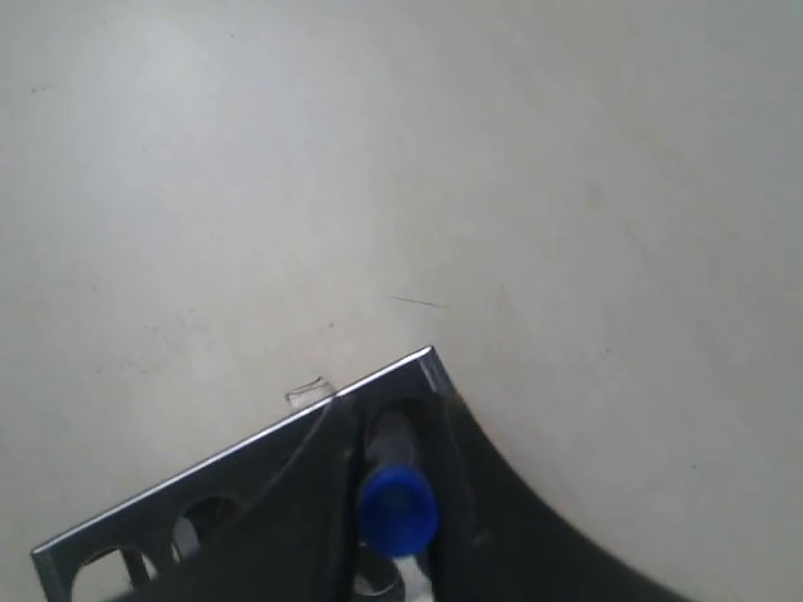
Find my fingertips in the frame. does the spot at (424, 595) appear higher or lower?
In the frame, the spot at (424, 595) appears lower than the fingertips.
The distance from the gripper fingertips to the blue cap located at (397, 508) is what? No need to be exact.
I'd put it at 3 cm.
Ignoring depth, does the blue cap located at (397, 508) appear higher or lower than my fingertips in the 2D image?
In the 2D image, the blue cap located at (397, 508) appears lower than the fingertips.
